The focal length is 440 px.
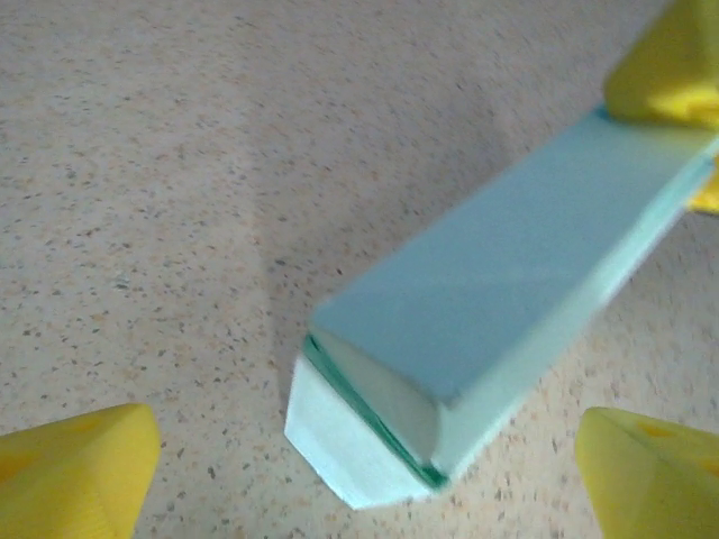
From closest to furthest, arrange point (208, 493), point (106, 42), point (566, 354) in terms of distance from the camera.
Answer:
1. point (208, 493)
2. point (566, 354)
3. point (106, 42)

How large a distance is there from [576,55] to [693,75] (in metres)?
0.30

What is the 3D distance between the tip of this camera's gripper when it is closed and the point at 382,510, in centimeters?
9.6

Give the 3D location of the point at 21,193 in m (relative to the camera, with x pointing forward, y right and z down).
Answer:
(0.212, -0.166, -0.037)

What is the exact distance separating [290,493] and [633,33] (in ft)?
1.56

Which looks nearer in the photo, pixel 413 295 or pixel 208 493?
pixel 413 295

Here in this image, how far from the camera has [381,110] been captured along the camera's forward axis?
0.29m

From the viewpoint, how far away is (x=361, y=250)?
8.96 inches

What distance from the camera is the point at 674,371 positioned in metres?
0.22

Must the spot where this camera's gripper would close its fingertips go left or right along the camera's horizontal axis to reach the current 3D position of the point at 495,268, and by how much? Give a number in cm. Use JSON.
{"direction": "right", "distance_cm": 2.7}

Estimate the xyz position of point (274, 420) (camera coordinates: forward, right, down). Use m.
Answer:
(0.178, -0.035, 0.062)

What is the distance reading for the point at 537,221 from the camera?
0.10 m

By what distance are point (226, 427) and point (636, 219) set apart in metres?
0.16

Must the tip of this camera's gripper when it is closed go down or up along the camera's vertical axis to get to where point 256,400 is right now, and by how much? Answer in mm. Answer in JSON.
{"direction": "down", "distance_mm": 20}

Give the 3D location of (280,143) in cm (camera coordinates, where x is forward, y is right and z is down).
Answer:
(25.7, -4.7, -7.4)

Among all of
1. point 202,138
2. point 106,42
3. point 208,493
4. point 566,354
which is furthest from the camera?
point 106,42

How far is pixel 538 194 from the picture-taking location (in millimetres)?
111

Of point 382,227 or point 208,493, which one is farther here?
point 382,227

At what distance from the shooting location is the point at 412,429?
0.261ft

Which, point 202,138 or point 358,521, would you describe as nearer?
point 358,521

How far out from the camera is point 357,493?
140mm

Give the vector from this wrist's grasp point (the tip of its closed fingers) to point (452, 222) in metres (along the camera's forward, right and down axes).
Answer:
(0.013, 0.021, -0.045)

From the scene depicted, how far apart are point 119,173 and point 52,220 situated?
0.04 metres

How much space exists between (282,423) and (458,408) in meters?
0.12

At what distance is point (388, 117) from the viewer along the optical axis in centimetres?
28.5

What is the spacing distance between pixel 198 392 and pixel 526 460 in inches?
5.57

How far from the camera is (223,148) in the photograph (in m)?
0.25
